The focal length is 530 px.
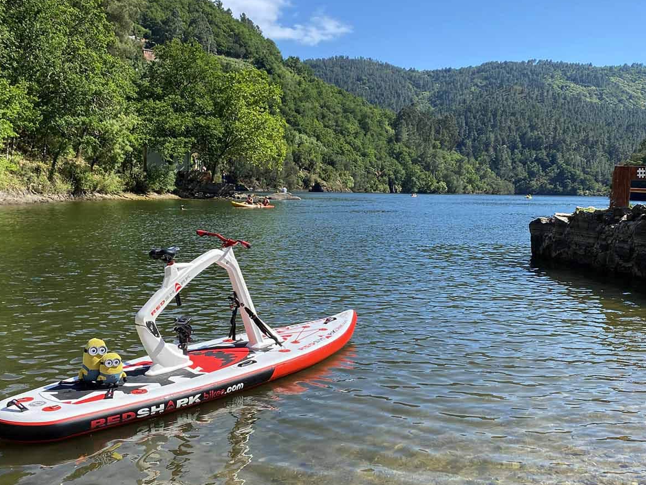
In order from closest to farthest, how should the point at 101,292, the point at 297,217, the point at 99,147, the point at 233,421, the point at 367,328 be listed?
the point at 233,421
the point at 367,328
the point at 101,292
the point at 297,217
the point at 99,147

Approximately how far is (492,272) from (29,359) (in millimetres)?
18638

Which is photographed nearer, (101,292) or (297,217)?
(101,292)

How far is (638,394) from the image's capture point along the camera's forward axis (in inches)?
383

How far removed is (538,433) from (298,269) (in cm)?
1570

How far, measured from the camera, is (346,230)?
1656 inches

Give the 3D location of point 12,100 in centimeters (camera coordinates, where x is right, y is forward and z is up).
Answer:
(-2726, 4939, 1258)

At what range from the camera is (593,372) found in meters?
11.0

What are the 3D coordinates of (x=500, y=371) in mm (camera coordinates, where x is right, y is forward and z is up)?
(3707, 10958, -2690)

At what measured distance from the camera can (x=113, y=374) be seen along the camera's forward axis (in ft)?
28.9

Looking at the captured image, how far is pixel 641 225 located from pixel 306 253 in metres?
15.8

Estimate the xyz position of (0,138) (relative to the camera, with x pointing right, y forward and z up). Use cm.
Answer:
(-2714, 4750, 879)

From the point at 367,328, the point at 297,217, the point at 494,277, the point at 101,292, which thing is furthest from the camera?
the point at 297,217

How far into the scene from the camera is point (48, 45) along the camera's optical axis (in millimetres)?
54596

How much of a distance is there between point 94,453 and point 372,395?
4.50 m

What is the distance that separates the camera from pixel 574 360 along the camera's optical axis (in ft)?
38.6

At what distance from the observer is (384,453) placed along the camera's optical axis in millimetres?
7464

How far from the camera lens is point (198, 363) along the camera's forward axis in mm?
10127

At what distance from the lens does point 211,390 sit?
9.40m

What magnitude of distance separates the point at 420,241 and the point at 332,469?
1190 inches

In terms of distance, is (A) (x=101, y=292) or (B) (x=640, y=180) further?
(B) (x=640, y=180)

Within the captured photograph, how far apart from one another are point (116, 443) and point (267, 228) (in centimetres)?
3258

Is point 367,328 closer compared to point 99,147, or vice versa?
point 367,328
